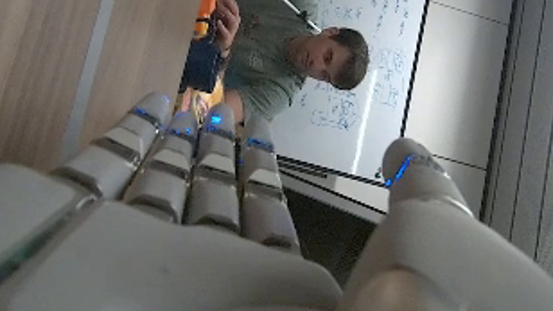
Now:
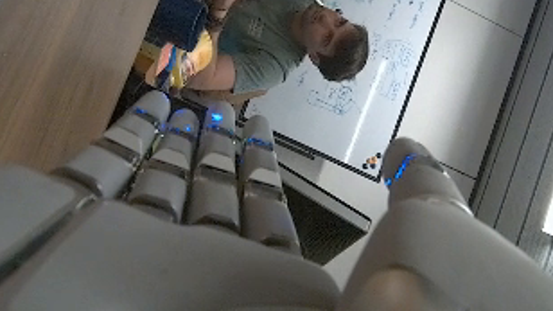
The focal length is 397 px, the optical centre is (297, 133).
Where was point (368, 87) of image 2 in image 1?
[366, 97]
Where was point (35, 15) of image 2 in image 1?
[114, 83]
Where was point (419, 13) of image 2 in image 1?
[405, 19]
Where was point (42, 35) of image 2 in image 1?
[118, 99]
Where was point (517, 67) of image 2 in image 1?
[508, 54]
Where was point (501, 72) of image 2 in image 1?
[493, 62]
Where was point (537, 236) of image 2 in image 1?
out of view
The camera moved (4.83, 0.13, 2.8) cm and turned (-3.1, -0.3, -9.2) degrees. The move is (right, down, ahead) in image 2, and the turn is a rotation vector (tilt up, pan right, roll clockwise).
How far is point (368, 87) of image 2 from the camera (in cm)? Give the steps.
In image 1: (366, 97)
Lens distortion: small
Without the rotation = (366, 97) rotated by (3.1, 0.3, 9.2) degrees = (375, 87)
Parallax in x = 375 - 368 = 7 px, too small to triangulate
Depth by eye: about 209.0 cm
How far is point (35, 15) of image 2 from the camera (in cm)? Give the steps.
In image 1: (114, 83)
Lens distortion: small, but non-square pixels can throw off triangulation
Depth by eye: about 26.2 cm
